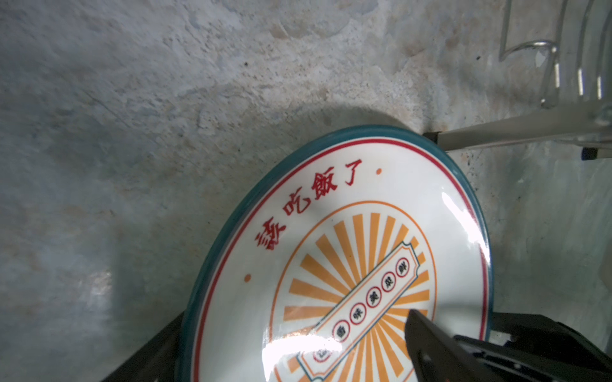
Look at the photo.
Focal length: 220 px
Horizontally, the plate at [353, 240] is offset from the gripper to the right.
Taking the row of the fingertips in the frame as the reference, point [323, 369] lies below it.
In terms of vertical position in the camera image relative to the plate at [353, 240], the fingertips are further down.
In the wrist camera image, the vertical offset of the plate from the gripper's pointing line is 0.009m up.
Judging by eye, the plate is 0.127m from the camera.
